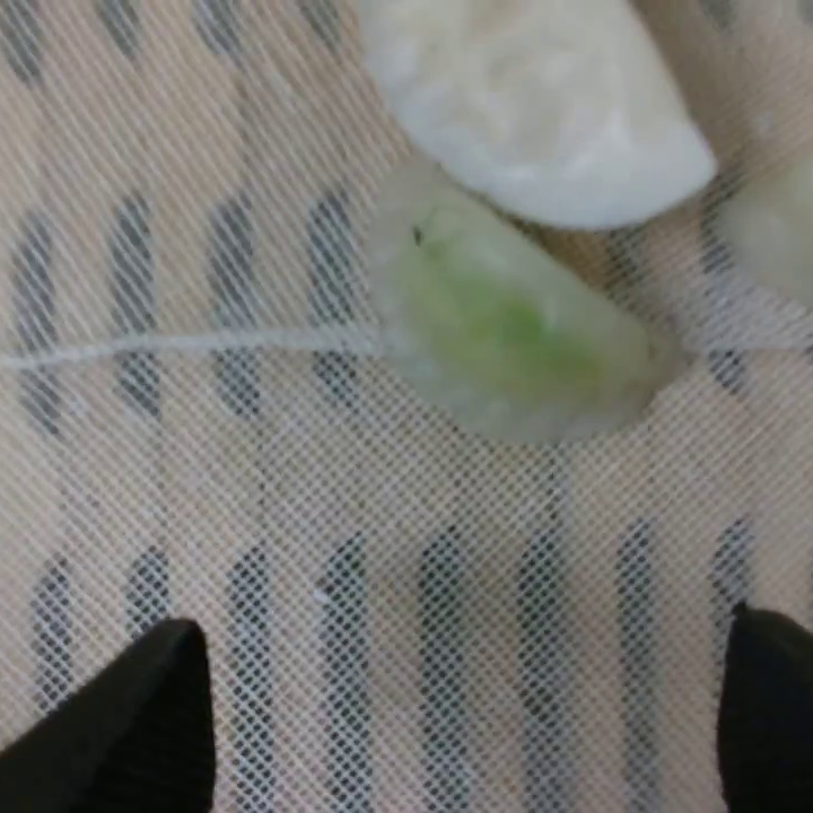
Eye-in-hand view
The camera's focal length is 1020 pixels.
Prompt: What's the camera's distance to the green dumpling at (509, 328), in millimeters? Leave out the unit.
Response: 123

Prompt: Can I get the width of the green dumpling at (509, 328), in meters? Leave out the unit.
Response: 0.025

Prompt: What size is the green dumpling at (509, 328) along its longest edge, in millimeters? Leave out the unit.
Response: 41

